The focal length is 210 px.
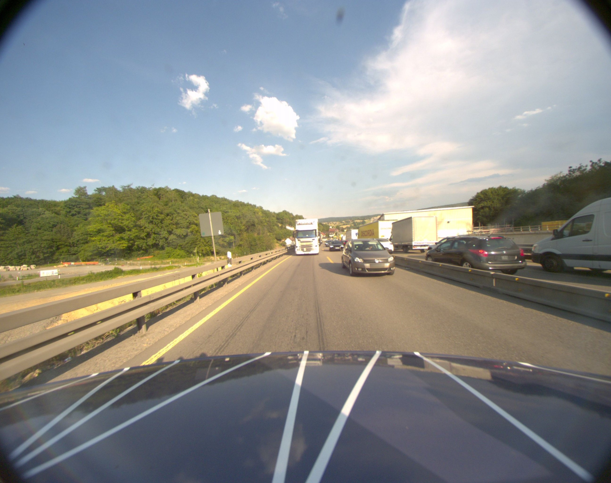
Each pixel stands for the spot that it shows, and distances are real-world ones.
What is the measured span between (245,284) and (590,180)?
11016 centimetres

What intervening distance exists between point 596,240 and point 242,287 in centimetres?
1190

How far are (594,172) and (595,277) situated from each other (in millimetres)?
104293

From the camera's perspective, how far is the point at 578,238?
740cm

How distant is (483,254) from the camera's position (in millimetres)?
7453

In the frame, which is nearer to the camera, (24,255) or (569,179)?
(569,179)

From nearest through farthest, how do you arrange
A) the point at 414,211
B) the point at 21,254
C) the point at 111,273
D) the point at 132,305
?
the point at 132,305 → the point at 414,211 → the point at 111,273 → the point at 21,254

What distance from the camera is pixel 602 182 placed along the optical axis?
64.7m

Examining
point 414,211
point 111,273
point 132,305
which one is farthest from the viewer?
point 111,273

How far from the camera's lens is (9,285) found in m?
54.8

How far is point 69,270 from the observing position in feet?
243

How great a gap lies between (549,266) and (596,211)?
2344 millimetres

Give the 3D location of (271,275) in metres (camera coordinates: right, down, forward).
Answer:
(-1.73, 1.56, 10.67)

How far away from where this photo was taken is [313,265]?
14.4 metres

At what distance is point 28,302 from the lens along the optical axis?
35.5m

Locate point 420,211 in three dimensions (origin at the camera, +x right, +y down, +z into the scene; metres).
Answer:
(32.72, -9.39, 61.60)

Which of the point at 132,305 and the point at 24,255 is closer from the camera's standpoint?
the point at 132,305

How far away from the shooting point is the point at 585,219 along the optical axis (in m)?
7.23

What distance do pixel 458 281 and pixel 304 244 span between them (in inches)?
635

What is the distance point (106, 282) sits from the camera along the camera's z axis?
51.4 metres

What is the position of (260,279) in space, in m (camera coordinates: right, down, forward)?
(-2.08, 1.59, 9.67)

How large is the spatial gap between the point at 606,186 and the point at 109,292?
427 feet
